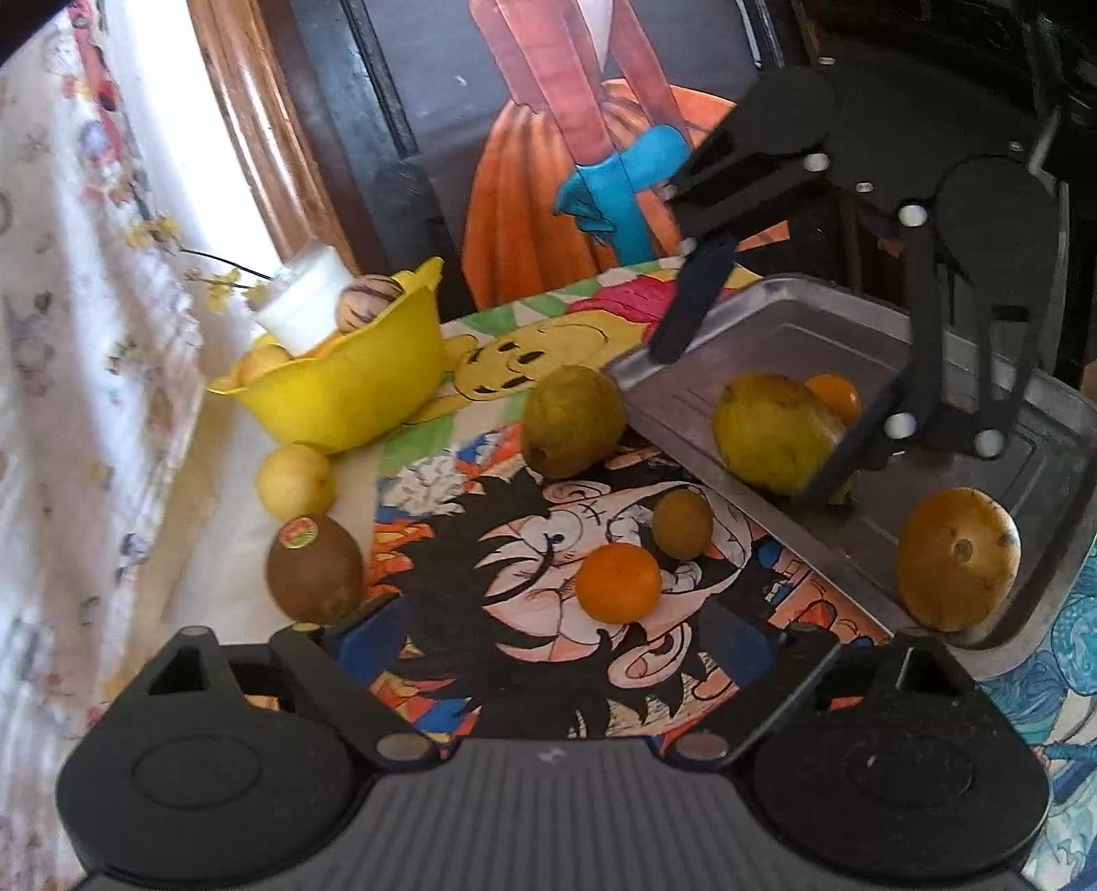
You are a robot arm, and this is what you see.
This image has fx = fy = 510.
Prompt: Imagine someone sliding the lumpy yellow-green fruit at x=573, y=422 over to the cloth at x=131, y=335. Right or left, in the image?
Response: Left.

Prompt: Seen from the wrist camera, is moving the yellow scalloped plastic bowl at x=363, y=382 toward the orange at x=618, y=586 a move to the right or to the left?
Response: Right.

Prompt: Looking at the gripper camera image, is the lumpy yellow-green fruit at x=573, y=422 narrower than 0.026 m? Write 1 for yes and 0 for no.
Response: 0

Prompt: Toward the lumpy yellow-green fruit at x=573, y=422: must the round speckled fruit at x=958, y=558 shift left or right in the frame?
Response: Left.

